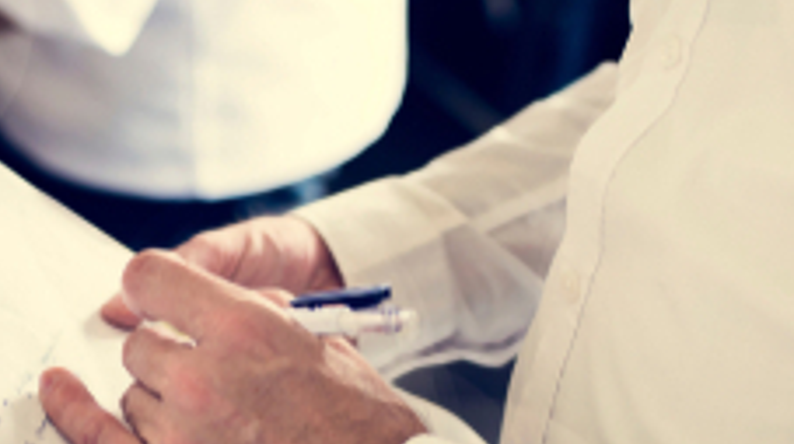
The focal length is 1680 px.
Q: Camera-to-jacket sleeve at 466,232 range? Tell me briefly.
A: The depth of the jacket sleeve at 466,232 is 702 millimeters.
Q: Is the surface at 257,347 less than 1000 millimeters from the camera? Write 1 for yes and 0 for no.
A: 1
Q: If you measured straight from the surface at 257,347 to the jacket sleeve at 466,232 with a ruler, what would you get? Answer in a sentence.
A: The distance from the surface at 257,347 to the jacket sleeve at 466,232 is 165 millimeters.
Q: Check: the surface at 337,8 nearer than 600 millimeters to camera? Write 1 for yes and 0 for no.
A: 0
Q: I'd like the distance from the camera to the surface at 260,379. Tell me briefly.
A: The surface at 260,379 sits 567 millimeters from the camera.
Q: Depth reading at the surface at 463,211? Answer in a sentence.
A: The distance between the lens and the surface at 463,211 is 708 millimeters.
